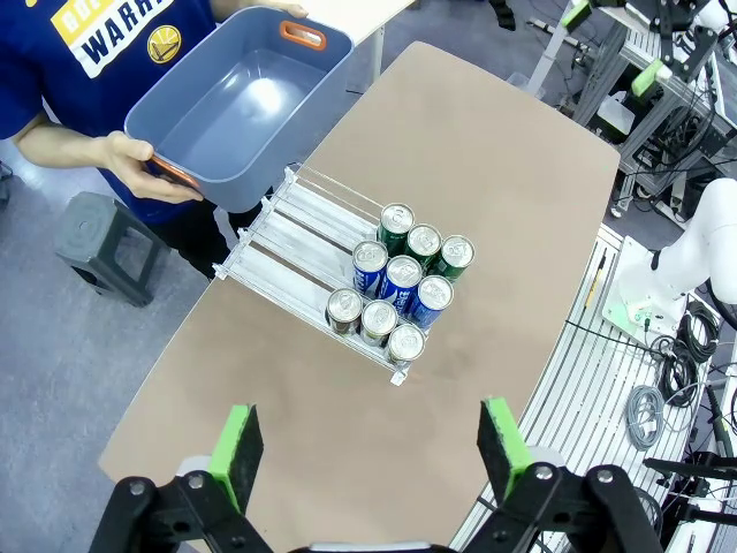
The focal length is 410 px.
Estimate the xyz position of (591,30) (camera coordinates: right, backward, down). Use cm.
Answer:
(146.7, -215.7, -179.8)

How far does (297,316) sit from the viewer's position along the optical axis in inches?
27.04

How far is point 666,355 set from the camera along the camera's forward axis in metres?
0.682

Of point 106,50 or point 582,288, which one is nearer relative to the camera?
point 106,50

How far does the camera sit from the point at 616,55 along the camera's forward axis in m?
1.204

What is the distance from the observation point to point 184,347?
0.655 m

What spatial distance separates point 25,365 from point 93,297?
0.531 meters

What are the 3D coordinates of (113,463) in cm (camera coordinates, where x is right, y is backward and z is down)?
(-46.5, -58.8, 29.9)

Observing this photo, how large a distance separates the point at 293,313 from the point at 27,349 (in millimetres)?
1761

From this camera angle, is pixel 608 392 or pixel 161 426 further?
pixel 608 392

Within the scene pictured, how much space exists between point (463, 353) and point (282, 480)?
372 mm

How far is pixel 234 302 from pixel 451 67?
2.345 feet

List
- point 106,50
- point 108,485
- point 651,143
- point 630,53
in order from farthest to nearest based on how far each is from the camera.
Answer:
point 651,143 → point 108,485 → point 630,53 → point 106,50

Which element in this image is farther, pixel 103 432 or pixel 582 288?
pixel 103 432

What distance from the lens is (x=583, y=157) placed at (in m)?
0.826

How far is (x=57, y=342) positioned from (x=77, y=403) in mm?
313

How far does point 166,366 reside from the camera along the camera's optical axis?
64.0 centimetres

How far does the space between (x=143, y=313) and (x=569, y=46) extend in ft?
9.298

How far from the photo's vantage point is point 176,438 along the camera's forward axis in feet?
1.991

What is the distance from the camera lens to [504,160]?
0.809 meters

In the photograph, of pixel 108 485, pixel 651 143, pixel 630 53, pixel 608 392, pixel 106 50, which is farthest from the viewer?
pixel 651 143

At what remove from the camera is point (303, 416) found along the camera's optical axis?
0.646 m

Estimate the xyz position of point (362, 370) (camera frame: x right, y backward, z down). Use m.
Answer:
(-0.023, -0.675, 0.125)
